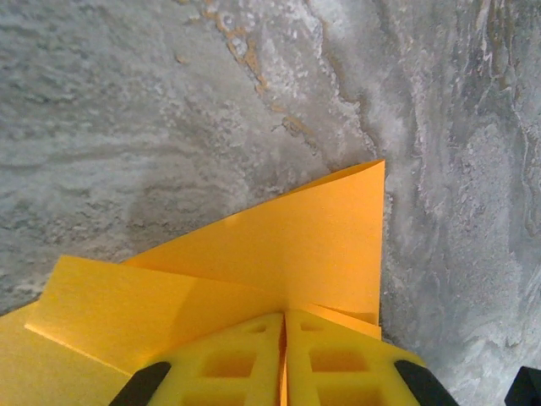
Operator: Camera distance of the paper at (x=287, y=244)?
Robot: 3.1 inches
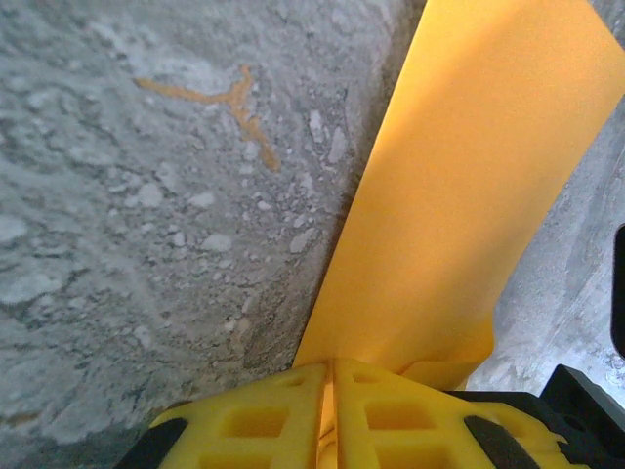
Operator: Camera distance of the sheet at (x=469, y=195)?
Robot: 3.6 inches
